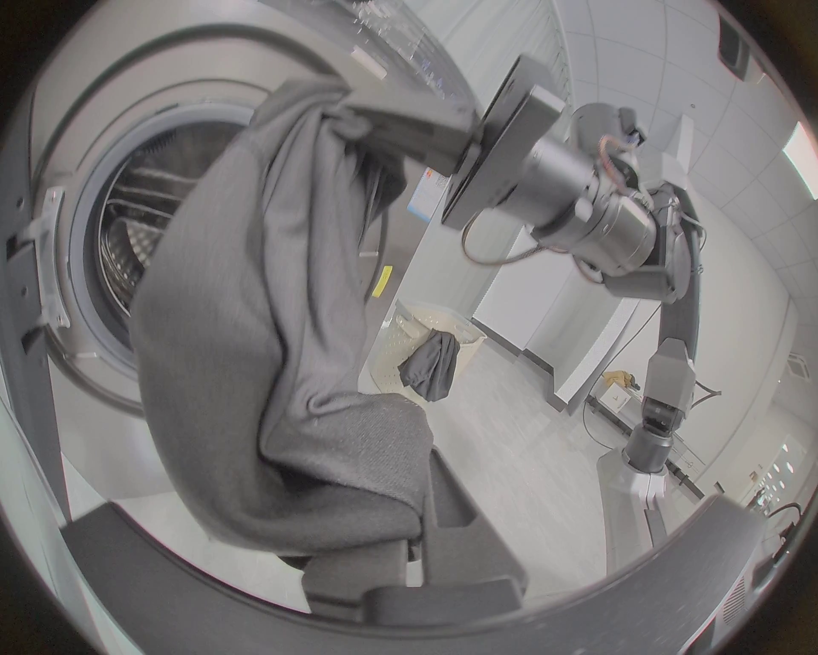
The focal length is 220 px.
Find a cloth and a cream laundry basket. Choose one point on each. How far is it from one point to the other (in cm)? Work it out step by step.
Cloth: at (427, 372), depth ≈ 67.4 cm
Cream laundry basket: at (410, 326), depth ≈ 74.5 cm
Gap across the image ≈ 15.1 cm
Depth gap = 74.5 - 67.4 = 7.1 cm
Straight-line distance = sqrt(gap across the image^2 + depth gap^2) = sqrt(15.1^2 + 7.1^2) = 16.7 cm
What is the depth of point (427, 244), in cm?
138.7
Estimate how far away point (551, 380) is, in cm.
198.5
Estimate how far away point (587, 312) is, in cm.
200.9
